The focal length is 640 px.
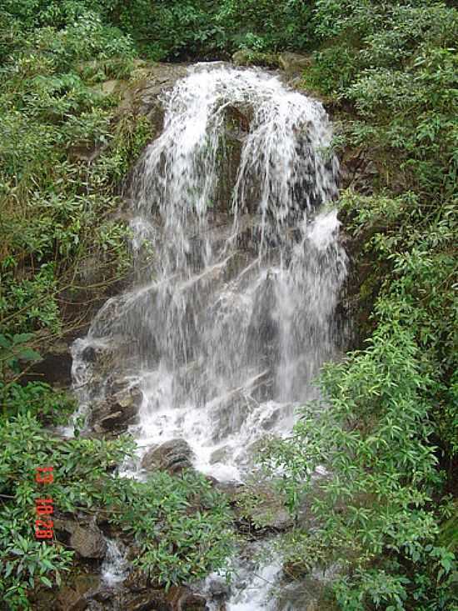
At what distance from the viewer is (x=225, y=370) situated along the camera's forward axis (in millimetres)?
7305

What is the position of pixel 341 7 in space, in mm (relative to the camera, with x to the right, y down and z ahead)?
(1467, -3906, 8398)

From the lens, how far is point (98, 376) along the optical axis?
7.25m

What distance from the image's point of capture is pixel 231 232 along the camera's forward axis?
768 cm

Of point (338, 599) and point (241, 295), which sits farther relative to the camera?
point (241, 295)

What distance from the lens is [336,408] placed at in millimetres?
4645

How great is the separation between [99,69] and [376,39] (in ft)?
12.0

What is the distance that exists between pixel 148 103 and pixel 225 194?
1.58 meters

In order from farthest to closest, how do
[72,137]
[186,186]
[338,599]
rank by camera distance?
[186,186], [72,137], [338,599]

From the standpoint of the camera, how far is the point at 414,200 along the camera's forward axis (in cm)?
616

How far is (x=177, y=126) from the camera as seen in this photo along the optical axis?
7.98 meters

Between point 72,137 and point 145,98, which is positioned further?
point 145,98

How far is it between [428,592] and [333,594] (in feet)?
2.25

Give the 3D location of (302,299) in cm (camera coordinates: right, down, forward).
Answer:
(84, -7, 727)

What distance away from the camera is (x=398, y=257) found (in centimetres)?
566

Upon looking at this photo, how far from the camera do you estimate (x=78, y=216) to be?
5.73 m

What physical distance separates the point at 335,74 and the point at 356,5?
0.87 metres

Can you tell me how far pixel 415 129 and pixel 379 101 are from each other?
0.74 metres

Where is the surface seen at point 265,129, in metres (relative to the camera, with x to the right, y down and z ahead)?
(0.44, -2.14, 7.80)

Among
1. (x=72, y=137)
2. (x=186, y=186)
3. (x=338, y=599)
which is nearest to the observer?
(x=338, y=599)

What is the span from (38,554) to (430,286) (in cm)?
371

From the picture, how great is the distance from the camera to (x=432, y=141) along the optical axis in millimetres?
6293
